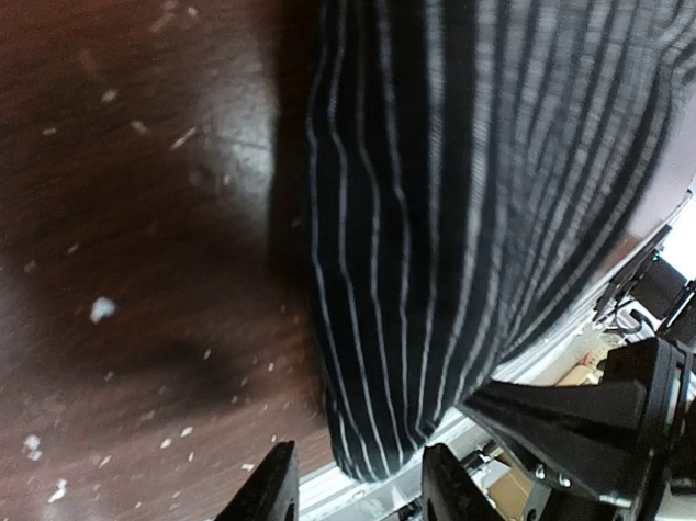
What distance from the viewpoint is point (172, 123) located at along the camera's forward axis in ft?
0.15

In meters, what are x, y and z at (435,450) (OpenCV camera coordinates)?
(0.022, 0.048, 0.084)

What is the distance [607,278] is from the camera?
292 millimetres

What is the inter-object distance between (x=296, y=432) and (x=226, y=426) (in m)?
0.04

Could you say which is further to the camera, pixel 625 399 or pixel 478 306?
pixel 625 399

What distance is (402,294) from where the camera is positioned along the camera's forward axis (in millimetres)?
66

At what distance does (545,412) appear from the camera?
118 mm

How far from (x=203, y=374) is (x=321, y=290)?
0.04 metres

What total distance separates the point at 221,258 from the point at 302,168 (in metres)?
0.02

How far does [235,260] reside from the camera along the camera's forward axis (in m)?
0.07

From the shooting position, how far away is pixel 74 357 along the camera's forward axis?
5.7cm

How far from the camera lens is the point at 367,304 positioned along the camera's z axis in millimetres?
70

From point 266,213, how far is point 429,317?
0.116ft

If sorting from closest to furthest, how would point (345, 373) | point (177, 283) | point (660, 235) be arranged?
point (177, 283)
point (345, 373)
point (660, 235)

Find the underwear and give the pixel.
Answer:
(458,215)

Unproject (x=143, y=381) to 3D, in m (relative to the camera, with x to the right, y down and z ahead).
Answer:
(-0.046, 0.027, 0.071)

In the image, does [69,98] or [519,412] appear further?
[519,412]

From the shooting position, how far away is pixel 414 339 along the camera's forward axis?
0.235 ft
